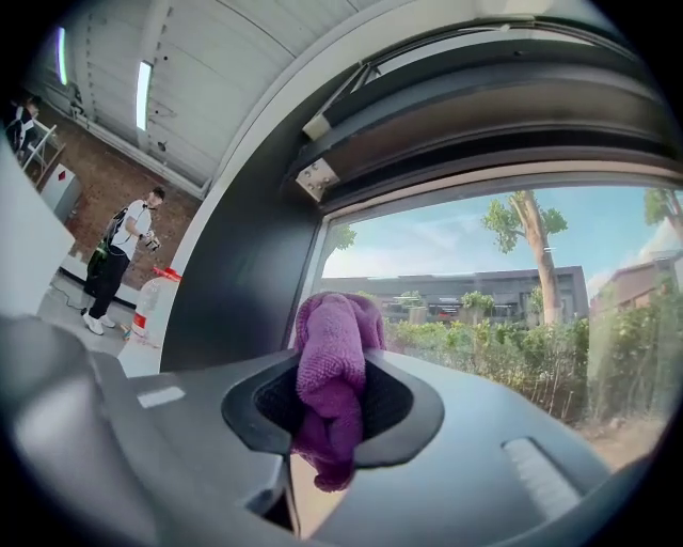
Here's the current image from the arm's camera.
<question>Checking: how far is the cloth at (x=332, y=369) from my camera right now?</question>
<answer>2.8 in, roughly.</answer>
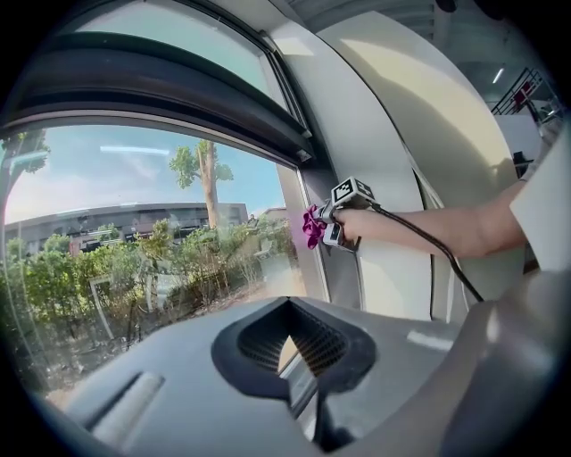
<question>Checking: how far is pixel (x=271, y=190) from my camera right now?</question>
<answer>16.1 in, roughly.</answer>
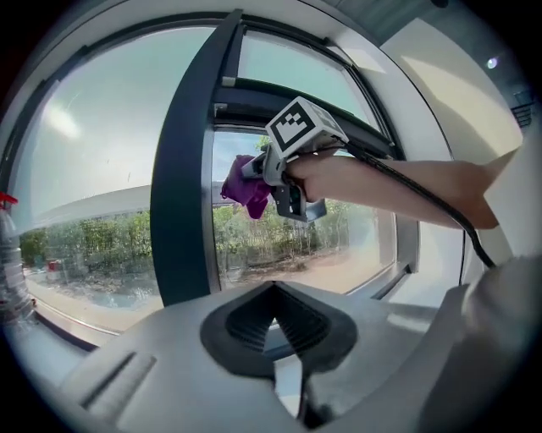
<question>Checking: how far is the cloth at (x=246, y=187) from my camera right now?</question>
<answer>10.0 in, roughly.</answer>
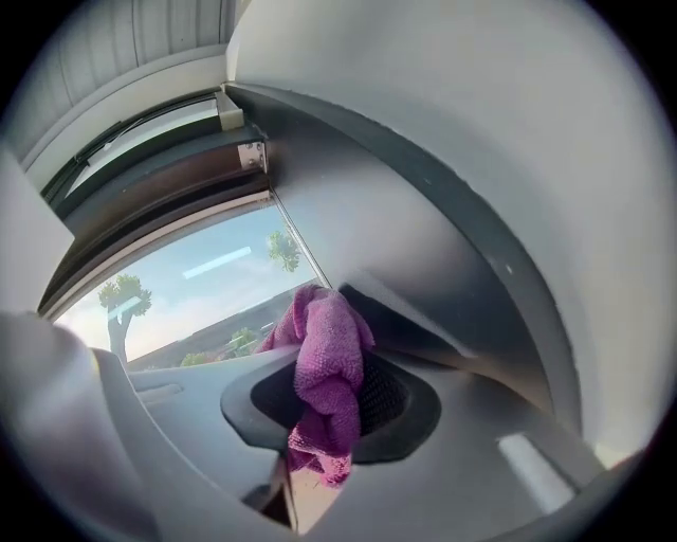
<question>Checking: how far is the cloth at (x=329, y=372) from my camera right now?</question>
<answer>2.9 in, roughly.</answer>
